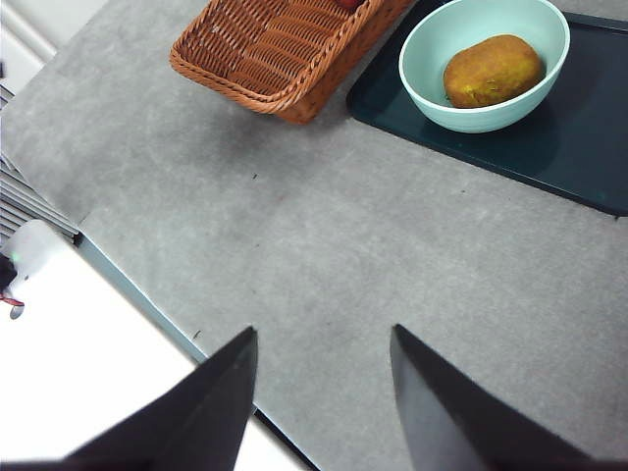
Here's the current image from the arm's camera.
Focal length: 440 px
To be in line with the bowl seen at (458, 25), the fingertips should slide 0.113m to the right.
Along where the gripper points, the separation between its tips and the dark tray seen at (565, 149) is 0.225m.
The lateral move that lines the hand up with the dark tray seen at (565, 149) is 0.180m to the right.
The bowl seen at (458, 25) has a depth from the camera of 0.369m.
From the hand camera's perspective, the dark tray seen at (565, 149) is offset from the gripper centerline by 0.011m up.
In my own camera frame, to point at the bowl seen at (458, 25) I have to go up.
